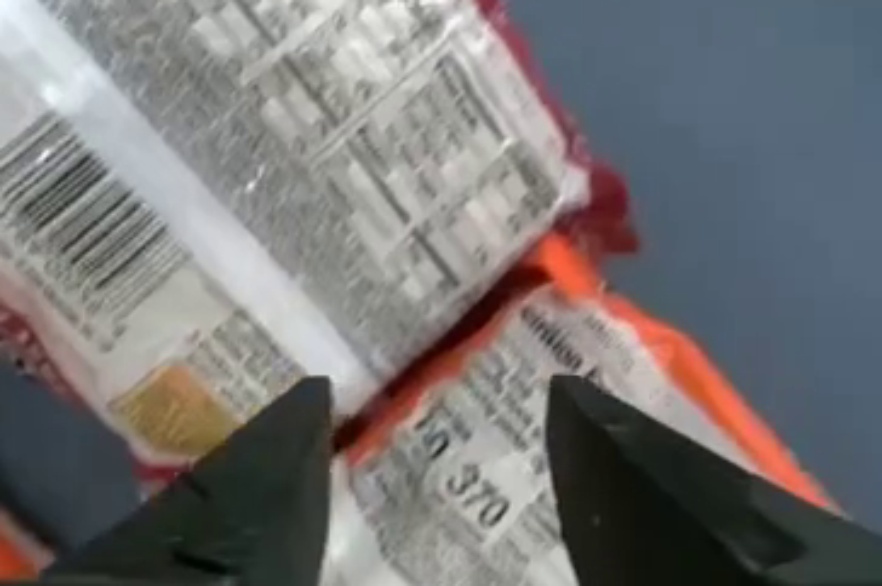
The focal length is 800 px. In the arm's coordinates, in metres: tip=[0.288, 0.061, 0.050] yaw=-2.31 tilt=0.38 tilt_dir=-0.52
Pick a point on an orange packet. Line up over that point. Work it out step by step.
Orange packet: at (522, 495)
Going straight down, the gripper lands at: (462, 397)
Gap right in the picture ≈ 0.011 m
Gap up in the picture ≈ -0.016 m
Picture right, in the arm's axes = (cos(yaw), sin(yaw)) = (cos(-2.31), sin(-2.31)) = (-0.674, -0.739)
Picture up, in the arm's axes = (-sin(yaw), cos(yaw)) = (0.739, -0.674)
Move = gap right × picture right + gap up × picture up = 0.011 × (-0.674, -0.739) + (-0.016) × (0.739, -0.674) = (-0.019, 0.003) m
New position = tip + move = (0.288, 0.061) + (-0.019, 0.003) = (0.269, 0.064) m
Distance to move = √((-0.019)² + 0.003²) = 0.019 m
Already lined up (within 0.02 m)? 0.019 < 0.02, so yes
